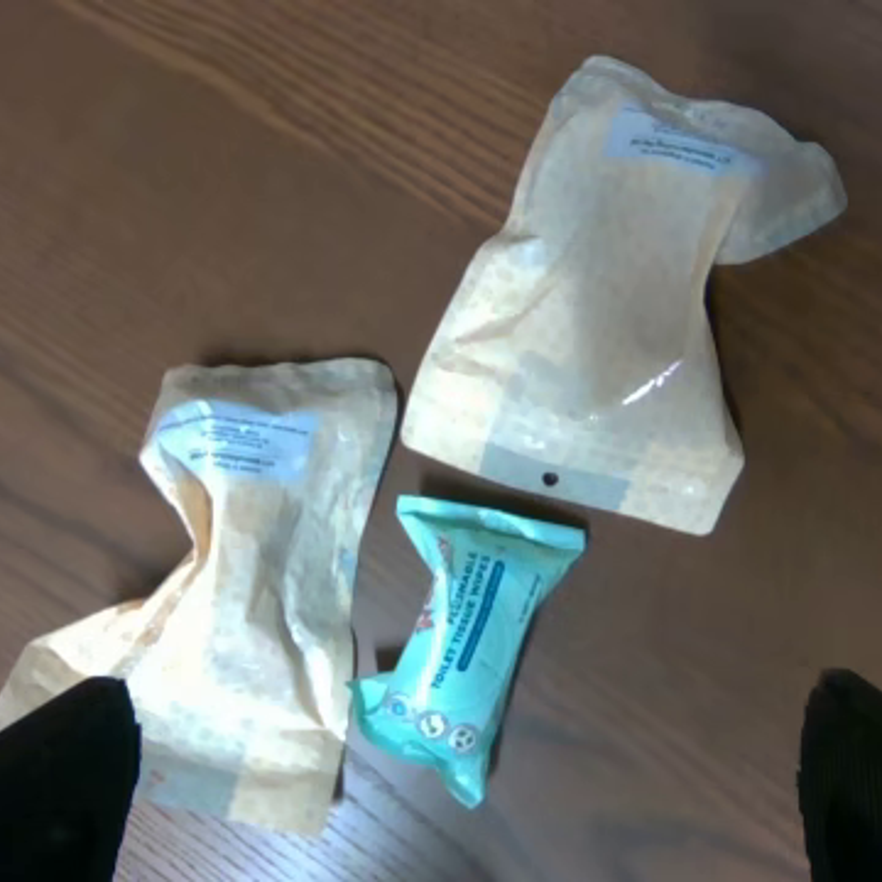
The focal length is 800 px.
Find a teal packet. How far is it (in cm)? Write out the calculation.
Position in the image: (501, 554)
Endpoints: (432, 765), (494, 510)
Apparent size = √((494 − 432)² + (765 − 510)²) = 262 px
Actual size ≈ 11.6 cm
Distance from the camera = focal length × actual size ÷ apparent size = 800 × 11.6 ÷ 262 = 35.4 cm
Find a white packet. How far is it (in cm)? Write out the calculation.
Position in the image: (567, 405)
Endpoints: (550, 496), (705, 101)
Apparent size = √((705 − 550)² + (496 − 101)²) = 424 px
Actual size ≈ 20.5 cm
Distance from the camera = focal length × actual size ÷ apparent size = 800 × 20.5 ÷ 424 = 38.7 cm
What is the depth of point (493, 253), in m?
0.382
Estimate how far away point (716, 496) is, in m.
0.365
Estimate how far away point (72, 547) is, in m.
0.413
